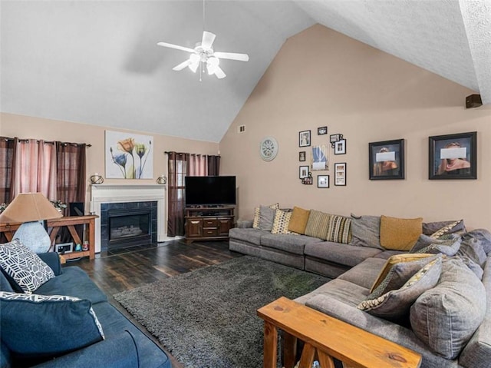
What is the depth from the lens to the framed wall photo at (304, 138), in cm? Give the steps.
Opposite edges: (304, 130), (304, 147)
Real size parallel to the image plane ≈ 32.4 cm
Apparent size = 147 − 130 = 17 px
Focal length ≈ 250 px
Depth = focal length × real size / apparent size = 250 × 32.4 / 17 = 476.5 cm
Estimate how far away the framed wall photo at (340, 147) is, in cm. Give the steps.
Opposite edges: (341, 139), (341, 154)
Real size parallel to the image plane ≈ 26.7 cm
Apparent size = 154 − 139 = 15 px
Depth = focal length × real size / apparent size = 250 × 26.7 / 15 = 445.0 cm
